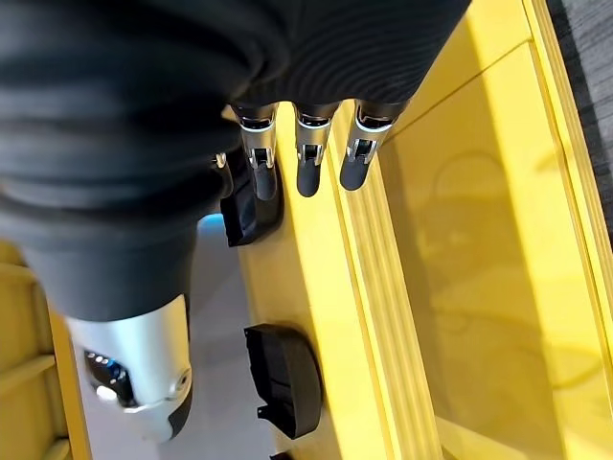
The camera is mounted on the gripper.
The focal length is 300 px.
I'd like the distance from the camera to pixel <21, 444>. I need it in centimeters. It's roughly 41.7cm from the lens.
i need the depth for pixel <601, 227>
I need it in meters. It's 0.365m away.
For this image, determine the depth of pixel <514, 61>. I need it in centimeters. Depth: 38.2cm.
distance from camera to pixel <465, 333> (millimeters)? It's about 574mm away.
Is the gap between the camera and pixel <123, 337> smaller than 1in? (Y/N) N
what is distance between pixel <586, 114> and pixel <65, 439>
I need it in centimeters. Straight line: 99.8cm.
